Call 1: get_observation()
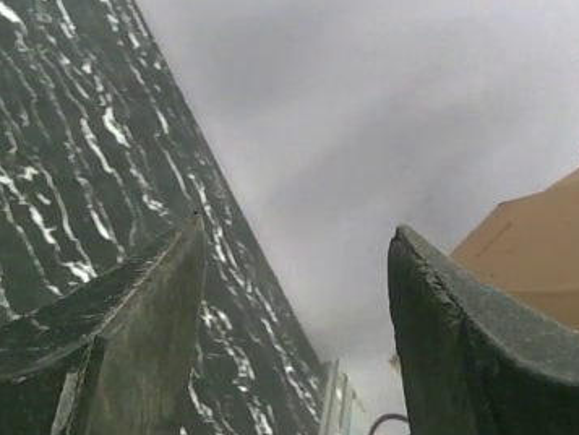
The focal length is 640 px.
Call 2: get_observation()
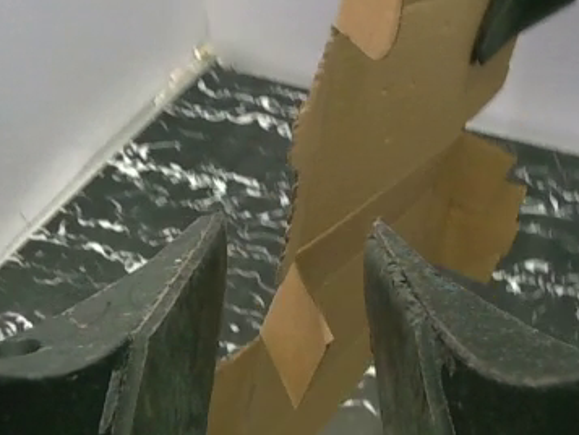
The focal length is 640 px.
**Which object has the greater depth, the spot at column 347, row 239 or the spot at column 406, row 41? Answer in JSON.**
{"estimate": "spot at column 347, row 239"}

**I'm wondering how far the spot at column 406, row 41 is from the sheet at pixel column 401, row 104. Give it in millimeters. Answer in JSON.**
{"estimate_mm": 32}

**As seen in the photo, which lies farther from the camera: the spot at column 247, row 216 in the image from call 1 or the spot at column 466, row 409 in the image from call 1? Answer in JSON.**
{"estimate": "spot at column 247, row 216 in the image from call 1"}

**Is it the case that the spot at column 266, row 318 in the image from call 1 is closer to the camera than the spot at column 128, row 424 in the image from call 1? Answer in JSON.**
{"estimate": false}

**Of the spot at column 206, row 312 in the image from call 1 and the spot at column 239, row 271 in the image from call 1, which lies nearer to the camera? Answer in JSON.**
{"estimate": "spot at column 206, row 312 in the image from call 1"}

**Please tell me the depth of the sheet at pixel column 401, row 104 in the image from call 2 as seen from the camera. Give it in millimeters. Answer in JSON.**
{"estimate_mm": 263}

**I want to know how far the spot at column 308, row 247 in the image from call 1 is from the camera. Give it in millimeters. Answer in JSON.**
{"estimate_mm": 905}

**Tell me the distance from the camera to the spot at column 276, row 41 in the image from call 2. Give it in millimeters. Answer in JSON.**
{"estimate_mm": 935}

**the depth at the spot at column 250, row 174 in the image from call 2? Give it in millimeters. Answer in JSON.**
{"estimate_mm": 765}

